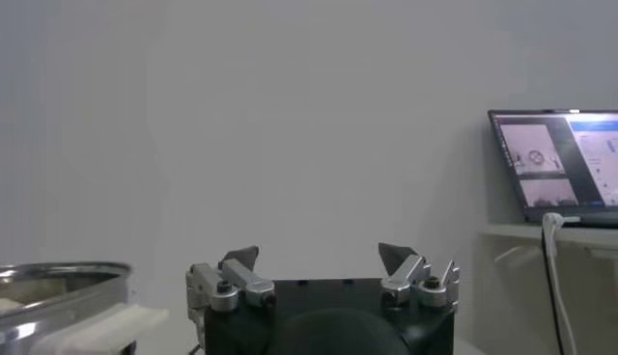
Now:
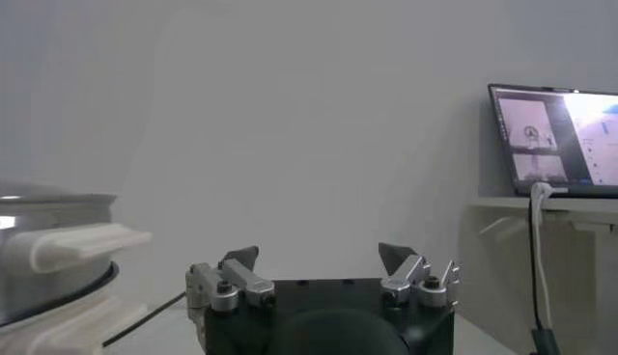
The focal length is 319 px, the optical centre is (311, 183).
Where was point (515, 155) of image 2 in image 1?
[522, 181]
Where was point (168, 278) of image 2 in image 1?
[181, 327]
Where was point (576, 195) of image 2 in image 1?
[589, 224]
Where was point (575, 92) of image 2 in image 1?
[576, 112]
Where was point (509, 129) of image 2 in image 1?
[513, 155]
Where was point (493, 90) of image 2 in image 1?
[494, 116]
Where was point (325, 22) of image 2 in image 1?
[323, 64]
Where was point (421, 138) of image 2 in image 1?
[426, 169]
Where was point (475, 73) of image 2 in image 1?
[474, 101]
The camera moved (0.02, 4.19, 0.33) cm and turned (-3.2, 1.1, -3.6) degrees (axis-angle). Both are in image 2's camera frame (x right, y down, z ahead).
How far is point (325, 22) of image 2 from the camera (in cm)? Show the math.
Match in image 1: (323, 64)
Lens distortion: small
Without the rotation = (323, 64) rotated by (3.2, -1.1, 3.6) degrees = (325, 44)
Shift in y = 44 - 22 = 22 px
Pixels from centre = 44 - 183 = -139 px
Depth = (focal length × move down - pixels from centre × move ahead) / shift = (319 × 4.19 - (-139) × 0.33) / 22 = (1336.61 - (-45.87)) / 22 = 1382.48 / 22 = 62.8 cm
